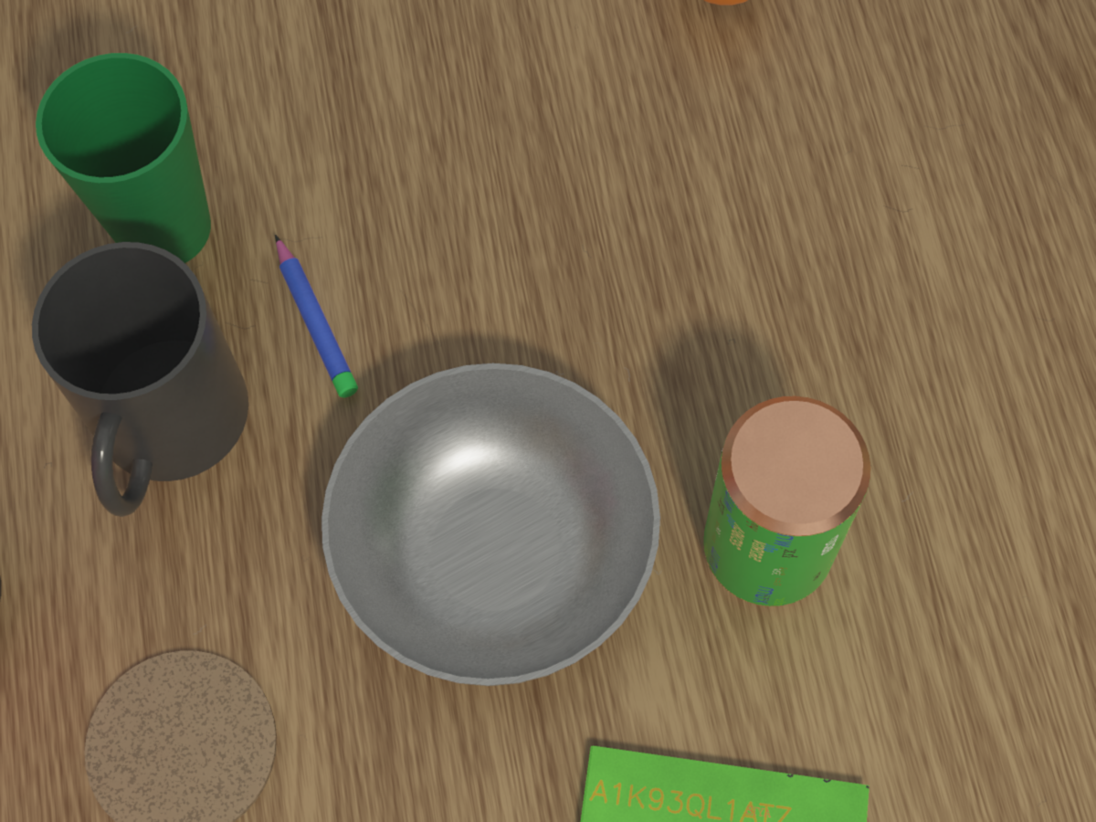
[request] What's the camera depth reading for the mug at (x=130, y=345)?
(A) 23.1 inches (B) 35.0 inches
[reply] B
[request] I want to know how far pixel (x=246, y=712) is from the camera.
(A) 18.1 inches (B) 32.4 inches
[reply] B
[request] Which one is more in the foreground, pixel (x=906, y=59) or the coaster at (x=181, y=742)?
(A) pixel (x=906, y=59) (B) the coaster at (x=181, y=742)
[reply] B
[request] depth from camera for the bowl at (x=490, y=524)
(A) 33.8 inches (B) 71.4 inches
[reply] A
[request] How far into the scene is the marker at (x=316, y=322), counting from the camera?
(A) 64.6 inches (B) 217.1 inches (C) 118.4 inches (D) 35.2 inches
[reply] D
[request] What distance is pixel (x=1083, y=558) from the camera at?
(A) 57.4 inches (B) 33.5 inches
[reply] B
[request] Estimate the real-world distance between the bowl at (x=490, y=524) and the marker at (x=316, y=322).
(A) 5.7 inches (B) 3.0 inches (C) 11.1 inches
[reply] A
